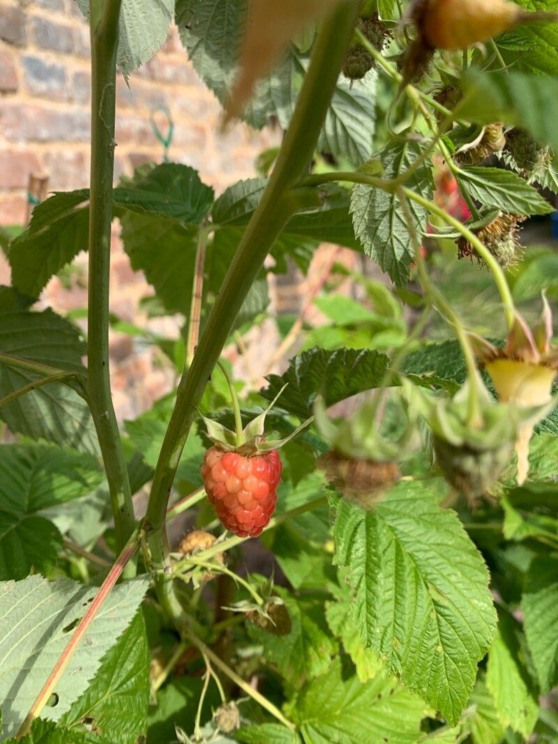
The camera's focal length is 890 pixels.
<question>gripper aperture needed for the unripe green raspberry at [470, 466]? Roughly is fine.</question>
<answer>Approx. 1 cm.</answer>
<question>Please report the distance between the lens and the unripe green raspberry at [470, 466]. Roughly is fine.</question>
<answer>Approx. 16 cm.</answer>
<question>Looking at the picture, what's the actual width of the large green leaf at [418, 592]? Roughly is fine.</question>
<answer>Approx. 4 cm.</answer>
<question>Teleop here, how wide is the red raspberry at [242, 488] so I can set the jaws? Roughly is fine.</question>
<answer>Approx. 2 cm.</answer>
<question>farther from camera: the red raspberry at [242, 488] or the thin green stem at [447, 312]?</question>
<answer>The red raspberry.</answer>
